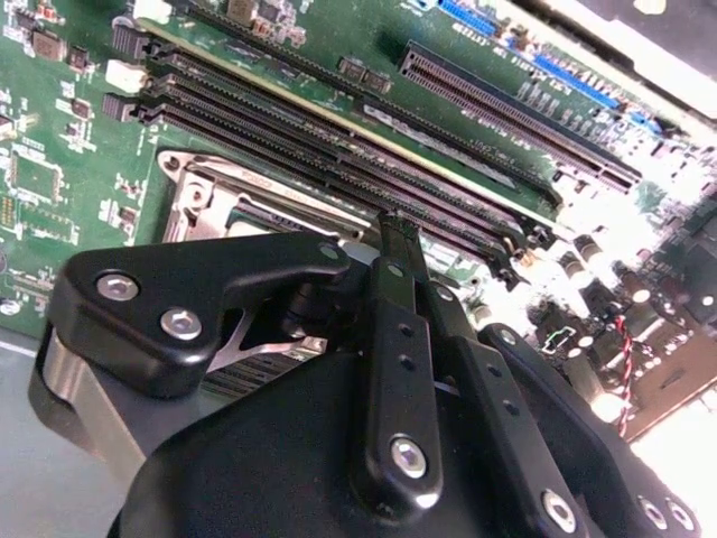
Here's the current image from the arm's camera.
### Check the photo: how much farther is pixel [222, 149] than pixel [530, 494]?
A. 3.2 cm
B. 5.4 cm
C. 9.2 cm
C

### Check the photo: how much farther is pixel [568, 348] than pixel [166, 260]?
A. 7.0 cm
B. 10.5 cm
B

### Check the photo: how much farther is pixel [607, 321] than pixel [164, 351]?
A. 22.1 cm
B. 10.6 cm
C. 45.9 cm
B

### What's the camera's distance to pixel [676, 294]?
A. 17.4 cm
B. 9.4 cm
A

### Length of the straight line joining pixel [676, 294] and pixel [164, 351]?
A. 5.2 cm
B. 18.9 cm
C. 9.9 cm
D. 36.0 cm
B

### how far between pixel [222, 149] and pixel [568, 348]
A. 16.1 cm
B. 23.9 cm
A

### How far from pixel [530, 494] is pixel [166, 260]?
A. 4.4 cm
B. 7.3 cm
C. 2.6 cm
B

